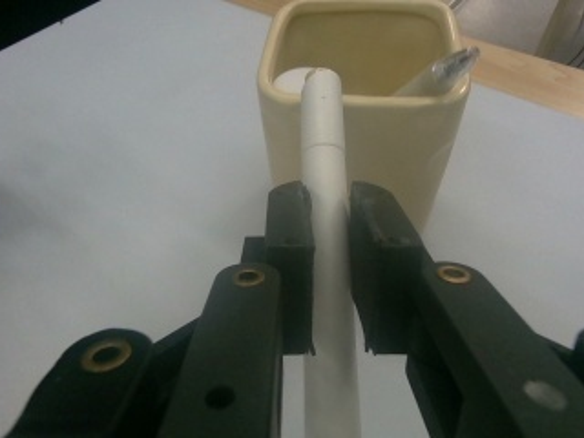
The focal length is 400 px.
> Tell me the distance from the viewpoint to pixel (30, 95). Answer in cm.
Approx. 35.3 centimeters
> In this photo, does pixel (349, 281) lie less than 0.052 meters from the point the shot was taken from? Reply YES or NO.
NO
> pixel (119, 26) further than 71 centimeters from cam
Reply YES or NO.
NO
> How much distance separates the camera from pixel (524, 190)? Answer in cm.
Approx. 25.2 centimeters
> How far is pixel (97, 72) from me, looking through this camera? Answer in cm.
Approx. 36.8 centimeters
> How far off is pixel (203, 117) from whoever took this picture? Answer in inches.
Approx. 12.5 inches
